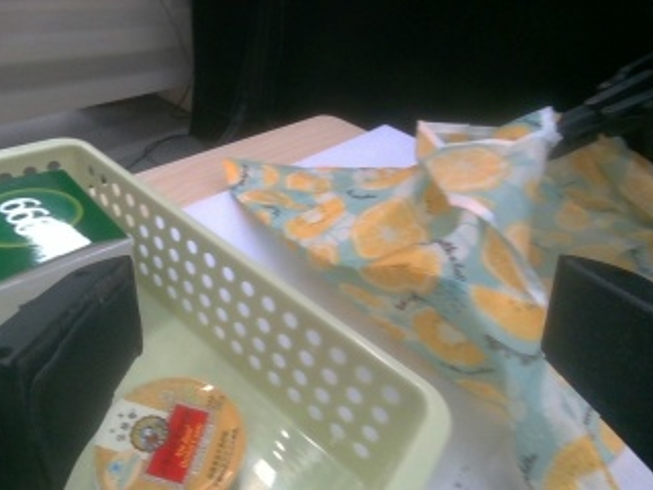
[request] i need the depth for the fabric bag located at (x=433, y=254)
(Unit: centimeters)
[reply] 24 cm
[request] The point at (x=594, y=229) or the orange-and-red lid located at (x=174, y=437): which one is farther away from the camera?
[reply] The point at (x=594, y=229)
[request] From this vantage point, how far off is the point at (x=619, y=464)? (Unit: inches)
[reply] 11 in
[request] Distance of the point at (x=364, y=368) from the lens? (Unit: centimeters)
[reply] 21 cm
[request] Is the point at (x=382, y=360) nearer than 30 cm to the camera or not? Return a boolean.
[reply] True
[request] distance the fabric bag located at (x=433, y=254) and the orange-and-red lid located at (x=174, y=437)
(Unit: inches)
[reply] 6 in
